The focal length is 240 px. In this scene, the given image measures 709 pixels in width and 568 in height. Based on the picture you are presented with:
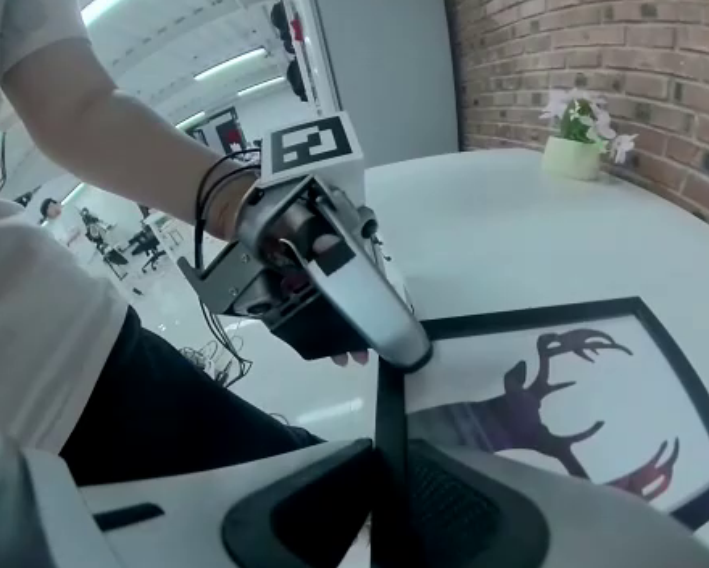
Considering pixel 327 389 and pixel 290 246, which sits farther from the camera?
pixel 327 389

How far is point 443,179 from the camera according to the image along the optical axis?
17.88 inches

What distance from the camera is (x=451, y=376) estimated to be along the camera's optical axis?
12.6 cm

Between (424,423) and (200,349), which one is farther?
(200,349)

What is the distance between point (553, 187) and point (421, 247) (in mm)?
312

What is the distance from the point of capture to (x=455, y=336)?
14.3 cm

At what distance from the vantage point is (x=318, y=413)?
2.829 ft

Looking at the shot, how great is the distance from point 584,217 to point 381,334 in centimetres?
32.9

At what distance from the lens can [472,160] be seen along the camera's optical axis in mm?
563

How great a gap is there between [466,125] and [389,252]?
43.30 inches

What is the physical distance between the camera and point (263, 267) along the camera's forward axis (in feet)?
0.529

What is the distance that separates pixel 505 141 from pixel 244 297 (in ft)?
3.364

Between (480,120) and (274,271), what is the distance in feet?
3.681

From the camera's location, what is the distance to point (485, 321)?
142mm

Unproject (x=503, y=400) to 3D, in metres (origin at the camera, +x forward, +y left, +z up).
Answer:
(0.108, -0.082, -0.063)

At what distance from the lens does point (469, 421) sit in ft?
0.348

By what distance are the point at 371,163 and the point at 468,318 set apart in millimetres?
1008

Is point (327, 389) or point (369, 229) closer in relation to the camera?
point (369, 229)

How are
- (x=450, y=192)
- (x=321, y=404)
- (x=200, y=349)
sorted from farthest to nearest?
(x=200, y=349) > (x=321, y=404) > (x=450, y=192)

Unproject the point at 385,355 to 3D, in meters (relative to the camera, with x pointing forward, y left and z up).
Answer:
(0.136, -0.018, -0.042)

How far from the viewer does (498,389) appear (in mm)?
112

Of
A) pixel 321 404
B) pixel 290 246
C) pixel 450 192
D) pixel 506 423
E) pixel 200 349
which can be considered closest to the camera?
pixel 506 423

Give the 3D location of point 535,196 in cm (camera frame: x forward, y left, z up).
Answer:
(31.3, -27.5, 14.9)
